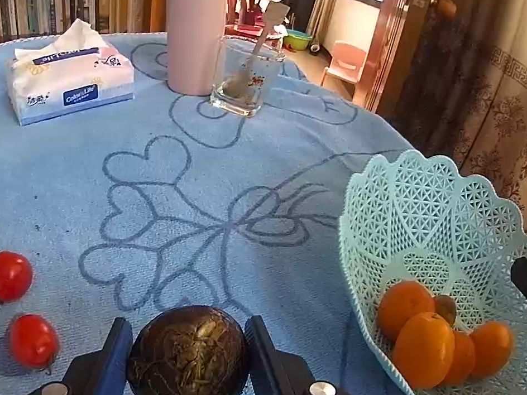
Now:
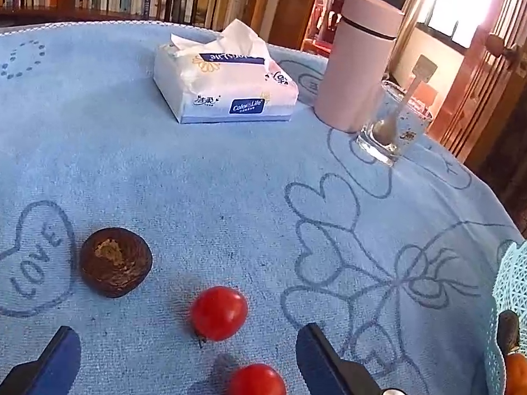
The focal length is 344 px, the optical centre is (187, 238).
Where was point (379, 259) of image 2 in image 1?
[206, 206]
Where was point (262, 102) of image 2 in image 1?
[94, 88]
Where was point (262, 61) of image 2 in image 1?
[95, 50]
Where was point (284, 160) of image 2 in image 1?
[112, 135]
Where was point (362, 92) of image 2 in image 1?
[200, 53]
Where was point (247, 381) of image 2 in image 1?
[20, 332]
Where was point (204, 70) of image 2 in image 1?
[34, 73]
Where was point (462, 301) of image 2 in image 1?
[329, 235]
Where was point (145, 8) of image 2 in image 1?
[52, 25]
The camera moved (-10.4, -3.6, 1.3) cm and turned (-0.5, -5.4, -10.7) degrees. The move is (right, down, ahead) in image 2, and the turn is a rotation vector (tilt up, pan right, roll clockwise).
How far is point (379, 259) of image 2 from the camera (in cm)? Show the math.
Same point in image 1: (206, 206)
Lens distortion: too large to triangulate
Estimated depth ≈ 23.0 cm
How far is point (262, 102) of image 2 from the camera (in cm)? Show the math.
Same point in image 1: (94, 88)
Lens distortion: too large to triangulate
Estimated depth ≈ 30.3 cm
